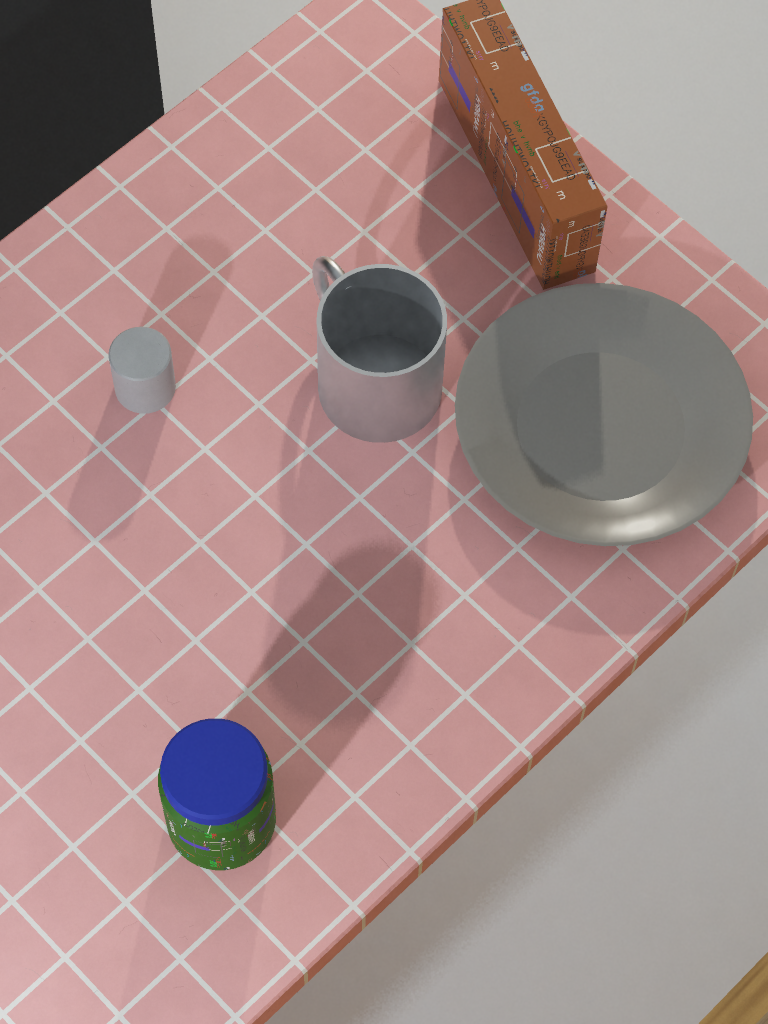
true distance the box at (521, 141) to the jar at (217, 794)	0.5 meters
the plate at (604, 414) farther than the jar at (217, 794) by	0.2 meters
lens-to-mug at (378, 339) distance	1.6 meters
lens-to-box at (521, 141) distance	1.6 meters
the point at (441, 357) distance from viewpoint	1.5 meters
